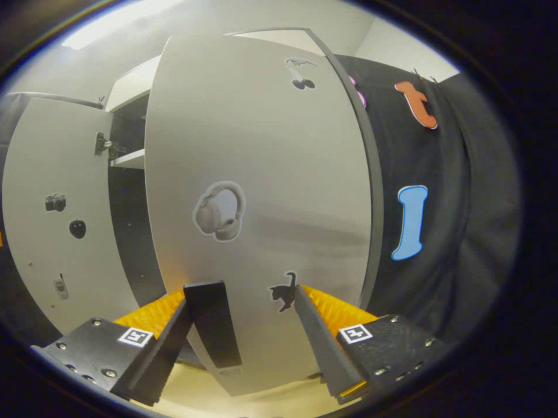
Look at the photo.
Along the camera's viewing axis, the spot at pixel <142, 148> is 15.1 inches out.
Looking through the camera, the spot at pixel <135, 179> is about 14.7 inches away.
The depth at the spot at pixel <376, 299> is 24.2 inches.
From where the picture was taken, the spot at pixel <132, 110> is about 11.1 inches away.
The spot at pixel <400, 173> lies at roughly 20.6 inches from the camera.
